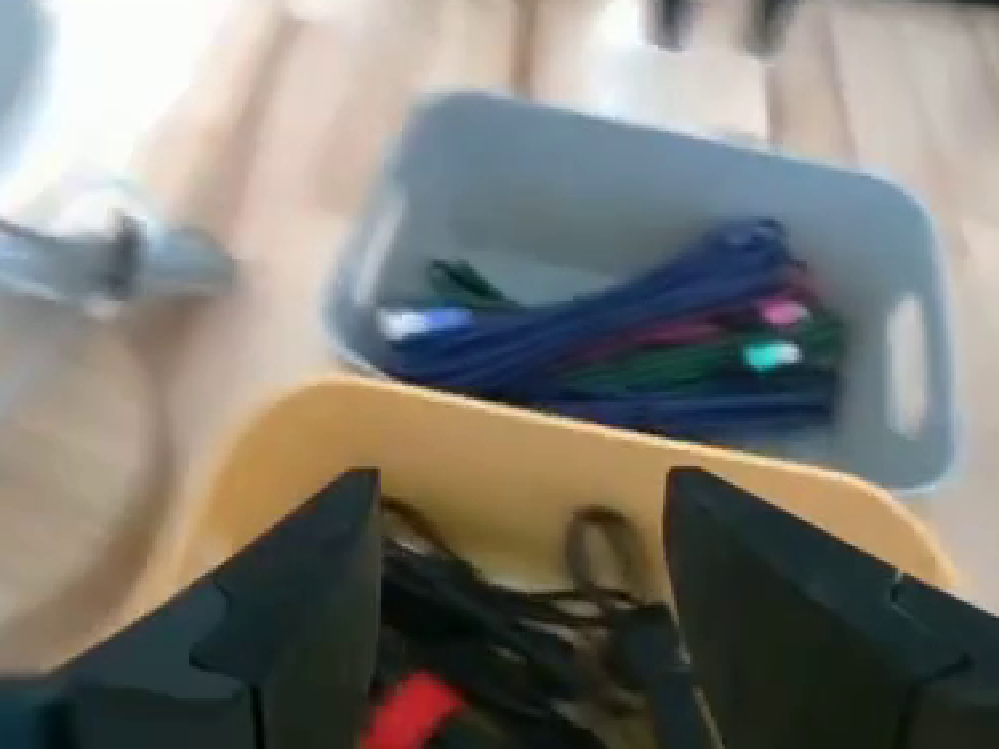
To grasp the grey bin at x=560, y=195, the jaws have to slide right.
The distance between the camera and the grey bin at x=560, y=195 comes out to 35.7 centimetres.
